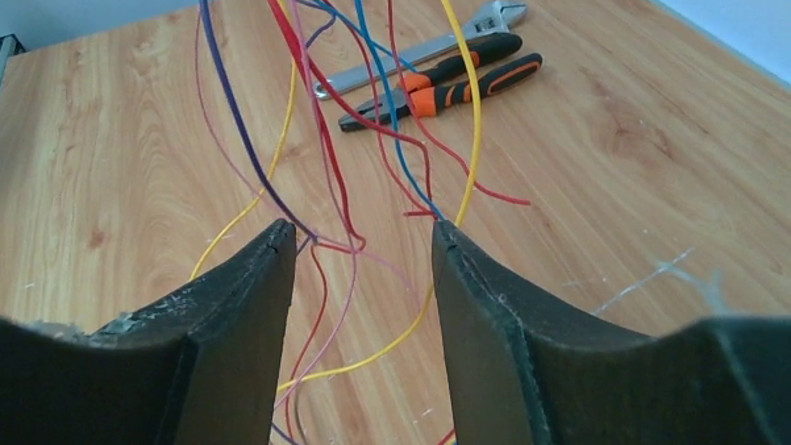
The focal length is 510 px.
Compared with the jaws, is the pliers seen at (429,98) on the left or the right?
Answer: I'd say right.
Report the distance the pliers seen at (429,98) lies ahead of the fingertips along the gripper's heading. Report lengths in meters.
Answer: Still 0.256 m.
